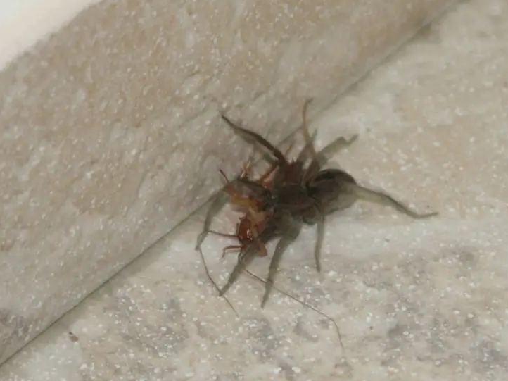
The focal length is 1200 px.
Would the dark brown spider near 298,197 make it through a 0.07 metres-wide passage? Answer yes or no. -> Yes
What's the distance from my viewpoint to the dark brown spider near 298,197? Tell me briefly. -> The dark brown spider near 298,197 lies at roughly 0.219 metres from the camera.
